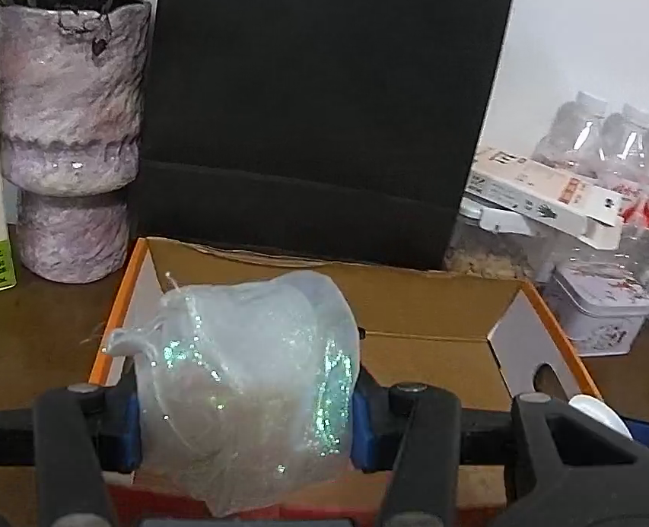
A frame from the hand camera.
From where this photo was taken, how far away is pixel x=389, y=408 (m)?
about 0.112 meters

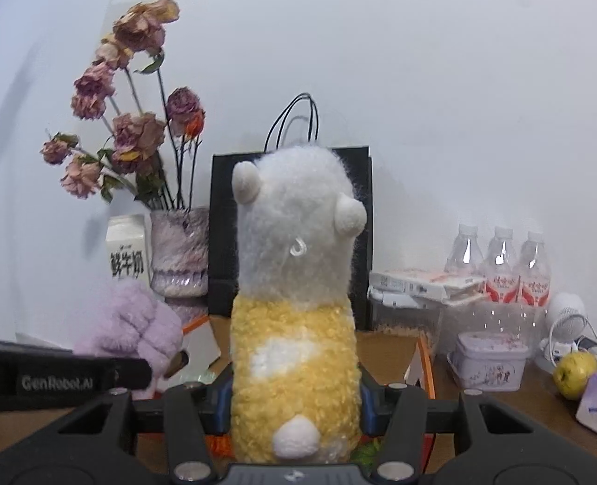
From where this photo was taken, how far away is pixel x=72, y=380 (m)?
about 0.090 meters

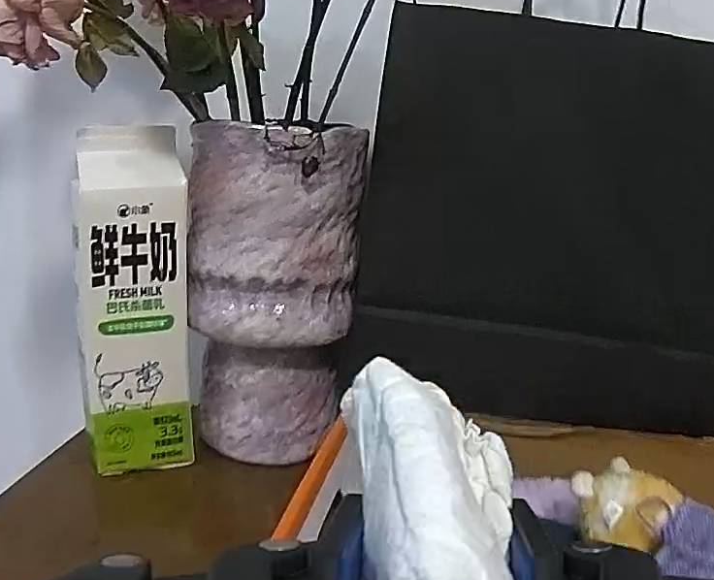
From where this photo was taken, how far away is pixel x=635, y=530 (m)?
about 0.315 meters

